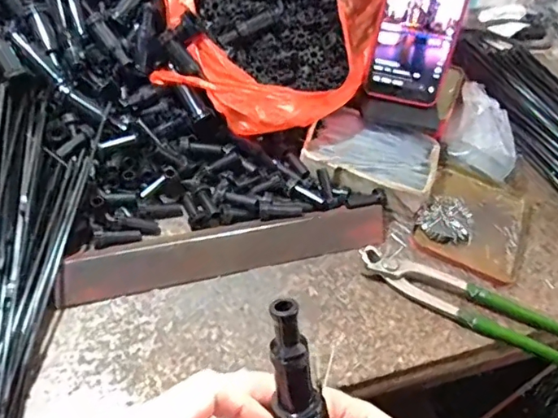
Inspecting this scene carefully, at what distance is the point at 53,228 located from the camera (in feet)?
1.364

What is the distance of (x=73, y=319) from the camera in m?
0.409

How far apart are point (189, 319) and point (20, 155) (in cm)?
19.5

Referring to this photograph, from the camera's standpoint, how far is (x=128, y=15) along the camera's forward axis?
19.78 inches

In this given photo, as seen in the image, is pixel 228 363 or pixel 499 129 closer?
pixel 228 363

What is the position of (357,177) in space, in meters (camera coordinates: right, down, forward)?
(0.076, -0.030, 0.507)

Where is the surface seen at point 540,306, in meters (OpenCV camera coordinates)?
(0.237, 0.088, 0.477)

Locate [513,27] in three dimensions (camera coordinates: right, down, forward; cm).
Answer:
(33.3, -25.8, 74.7)

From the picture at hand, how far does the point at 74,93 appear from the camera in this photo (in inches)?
18.52

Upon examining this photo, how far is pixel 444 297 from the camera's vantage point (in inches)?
18.60

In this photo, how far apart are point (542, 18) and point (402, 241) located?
1.541ft

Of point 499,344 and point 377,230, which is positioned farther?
point 377,230

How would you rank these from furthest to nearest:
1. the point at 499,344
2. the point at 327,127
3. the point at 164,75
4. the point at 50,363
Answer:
1. the point at 327,127
2. the point at 164,75
3. the point at 499,344
4. the point at 50,363

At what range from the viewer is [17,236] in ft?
1.307

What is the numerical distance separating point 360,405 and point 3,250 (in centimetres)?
27.6

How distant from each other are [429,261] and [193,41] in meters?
0.304

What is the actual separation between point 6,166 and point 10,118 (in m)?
0.049

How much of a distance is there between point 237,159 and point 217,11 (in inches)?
6.17

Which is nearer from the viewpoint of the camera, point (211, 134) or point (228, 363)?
point (228, 363)

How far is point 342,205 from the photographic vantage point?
498mm

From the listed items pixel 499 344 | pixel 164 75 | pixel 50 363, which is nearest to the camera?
pixel 50 363

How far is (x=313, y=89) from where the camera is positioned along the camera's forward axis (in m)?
0.511

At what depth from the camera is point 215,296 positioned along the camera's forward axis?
0.438 m
